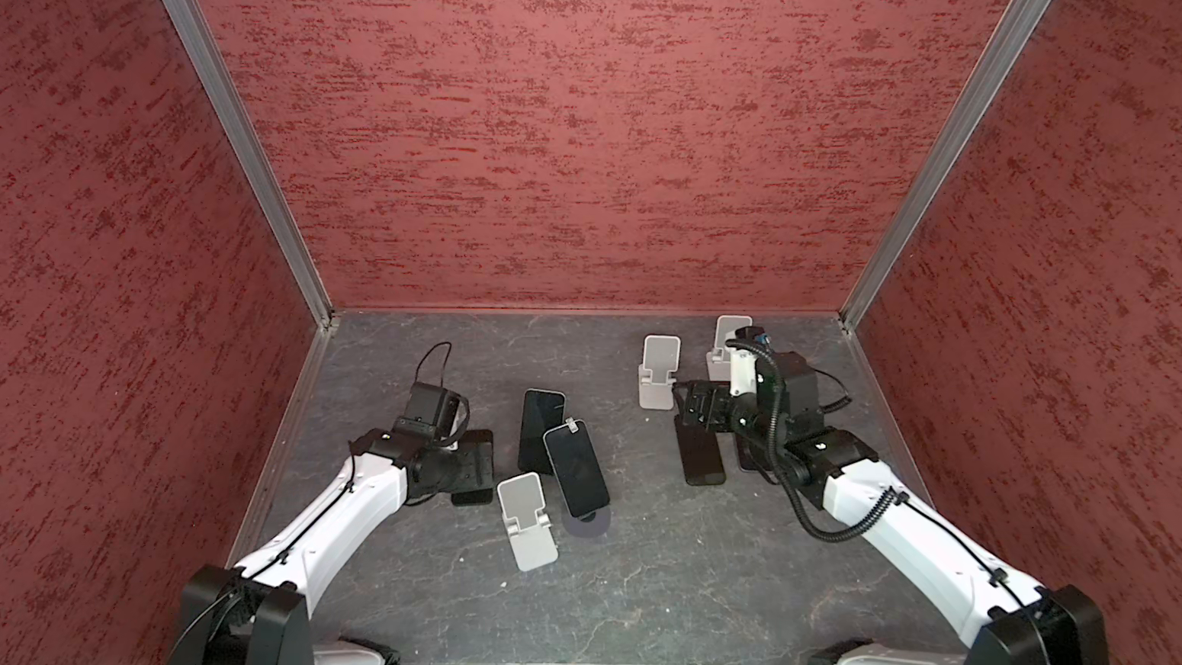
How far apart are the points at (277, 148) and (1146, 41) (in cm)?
122.7
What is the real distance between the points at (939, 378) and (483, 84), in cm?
93.3
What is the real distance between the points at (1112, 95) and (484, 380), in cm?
101.4
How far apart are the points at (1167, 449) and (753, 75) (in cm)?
70.8
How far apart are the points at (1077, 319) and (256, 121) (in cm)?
125.9
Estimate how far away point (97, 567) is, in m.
0.67
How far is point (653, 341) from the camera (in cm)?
103.7
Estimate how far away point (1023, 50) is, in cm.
81.4
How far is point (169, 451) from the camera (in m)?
0.78
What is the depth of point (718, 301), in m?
1.24
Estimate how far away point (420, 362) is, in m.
1.15
